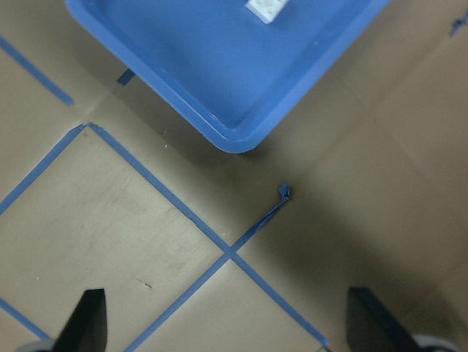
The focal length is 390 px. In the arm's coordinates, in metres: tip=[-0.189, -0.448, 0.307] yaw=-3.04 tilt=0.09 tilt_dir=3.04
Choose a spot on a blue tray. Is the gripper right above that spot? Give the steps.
Blue tray: at (162, 4)
Spot straight below the gripper: (185, 164)
Gap right in the image ~ -0.022 m
Gap up in the image ~ 0.182 m
Image right, in the arm's axes = (cos(yaw), sin(yaw)) = (cos(-3.04), sin(-3.04)) = (-0.995, -0.101)
Image up, in the arm's axes = (-sin(yaw), cos(yaw)) = (0.101, -0.995)
Move = gap right * image right + gap up * image up = -0.022 * (-0.995, -0.101) + 0.182 * (0.101, -0.995) = (0.040, -0.179) m
Goal = tip + move = (-0.189, -0.448) + (0.040, -0.179) = (-0.149, -0.627) m
Length of the move = sqrt(0.040**2 + (-0.179)**2) = 0.183 m
Lined up (within 0.02 m)? 0.183 >= 0.02, so no
